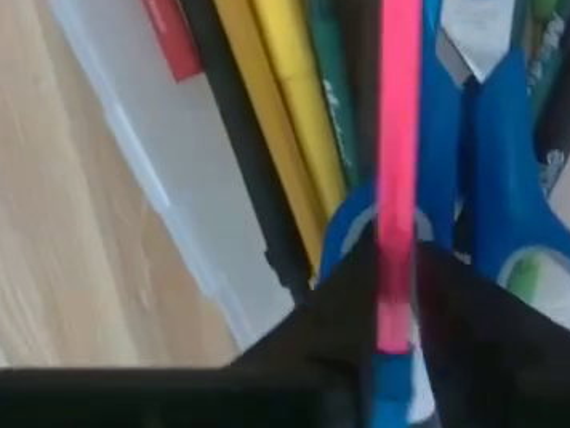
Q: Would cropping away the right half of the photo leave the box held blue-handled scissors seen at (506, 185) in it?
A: No.
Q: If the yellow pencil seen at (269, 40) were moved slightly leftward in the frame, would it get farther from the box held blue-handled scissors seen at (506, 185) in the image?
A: Yes.
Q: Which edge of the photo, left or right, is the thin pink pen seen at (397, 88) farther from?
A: Left.
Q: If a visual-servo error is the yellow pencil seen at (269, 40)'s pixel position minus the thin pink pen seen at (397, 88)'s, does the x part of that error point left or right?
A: Left.
